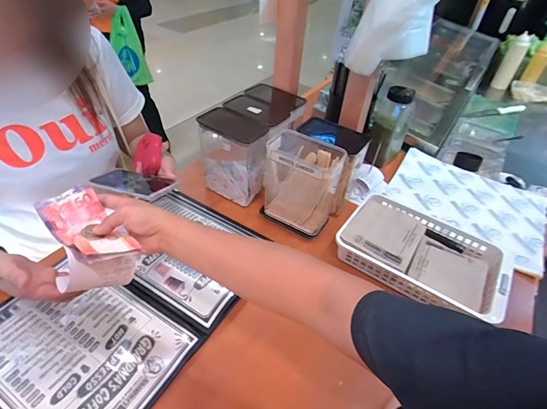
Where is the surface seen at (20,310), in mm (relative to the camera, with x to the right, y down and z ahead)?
(-406, 171, 548)

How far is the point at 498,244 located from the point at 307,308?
1.951ft

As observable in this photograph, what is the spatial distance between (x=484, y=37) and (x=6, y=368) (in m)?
2.477

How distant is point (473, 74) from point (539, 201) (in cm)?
136.9

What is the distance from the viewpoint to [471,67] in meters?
1.942

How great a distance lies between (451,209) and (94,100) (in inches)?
32.70

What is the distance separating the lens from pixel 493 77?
1854 mm

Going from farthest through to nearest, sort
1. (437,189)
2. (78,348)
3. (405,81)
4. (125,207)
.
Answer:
(405,81) > (437,189) > (78,348) > (125,207)

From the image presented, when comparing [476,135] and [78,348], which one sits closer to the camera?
[78,348]

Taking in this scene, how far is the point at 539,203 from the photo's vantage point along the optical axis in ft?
2.790

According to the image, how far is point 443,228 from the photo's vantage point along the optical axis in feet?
2.321

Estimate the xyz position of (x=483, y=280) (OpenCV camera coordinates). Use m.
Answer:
(0.387, 0.141, 0.628)

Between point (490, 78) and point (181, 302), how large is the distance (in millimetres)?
2033

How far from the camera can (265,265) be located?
1.246 feet

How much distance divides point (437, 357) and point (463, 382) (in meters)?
0.022

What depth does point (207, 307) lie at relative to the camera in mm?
559

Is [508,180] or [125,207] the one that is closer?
[125,207]

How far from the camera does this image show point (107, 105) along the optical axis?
738 millimetres

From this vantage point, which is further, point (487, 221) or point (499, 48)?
point (499, 48)

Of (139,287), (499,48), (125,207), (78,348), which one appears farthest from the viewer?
(499,48)

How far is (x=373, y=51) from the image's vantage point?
25.72 inches

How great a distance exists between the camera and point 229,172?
741 mm

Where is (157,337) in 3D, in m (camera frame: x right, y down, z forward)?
(-0.179, 0.207, 0.529)
